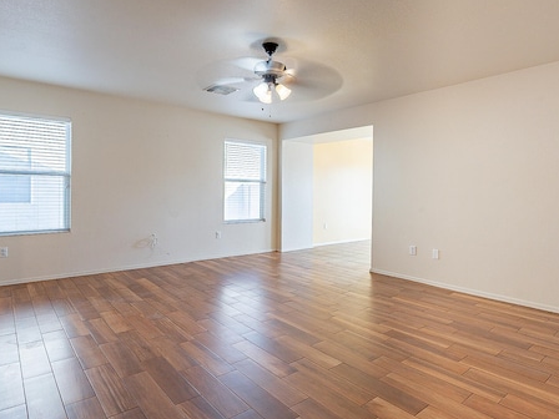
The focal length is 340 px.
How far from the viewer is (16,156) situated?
446cm

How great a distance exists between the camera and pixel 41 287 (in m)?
4.38

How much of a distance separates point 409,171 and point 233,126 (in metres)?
3.28

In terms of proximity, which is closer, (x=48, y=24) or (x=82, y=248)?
(x=48, y=24)

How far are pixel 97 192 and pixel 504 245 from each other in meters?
5.37

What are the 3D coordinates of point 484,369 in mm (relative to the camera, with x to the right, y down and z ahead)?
(1432, 1109, 2388)

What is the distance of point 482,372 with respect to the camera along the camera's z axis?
7.73 feet

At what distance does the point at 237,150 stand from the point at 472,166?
4010 mm

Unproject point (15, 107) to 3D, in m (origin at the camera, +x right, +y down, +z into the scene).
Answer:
(-3.34, -1.30, 4.38)

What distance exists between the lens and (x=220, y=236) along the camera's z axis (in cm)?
631

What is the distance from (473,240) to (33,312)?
491cm

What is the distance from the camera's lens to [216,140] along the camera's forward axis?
241 inches

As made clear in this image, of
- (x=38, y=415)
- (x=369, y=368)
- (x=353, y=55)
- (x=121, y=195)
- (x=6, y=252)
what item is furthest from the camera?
(x=121, y=195)

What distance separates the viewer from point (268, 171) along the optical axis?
693 centimetres

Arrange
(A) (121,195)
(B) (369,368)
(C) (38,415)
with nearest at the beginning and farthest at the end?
(C) (38,415) → (B) (369,368) → (A) (121,195)

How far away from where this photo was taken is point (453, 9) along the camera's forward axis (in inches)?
96.3

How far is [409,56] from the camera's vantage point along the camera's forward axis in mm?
3358

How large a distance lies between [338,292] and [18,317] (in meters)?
3.33

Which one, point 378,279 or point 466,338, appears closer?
point 466,338

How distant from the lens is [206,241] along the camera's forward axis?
20.2 ft

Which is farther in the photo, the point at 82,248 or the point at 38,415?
the point at 82,248

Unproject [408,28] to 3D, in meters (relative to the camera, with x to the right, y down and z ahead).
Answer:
(1.08, -1.52, 2.75)

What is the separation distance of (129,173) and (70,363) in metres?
3.30
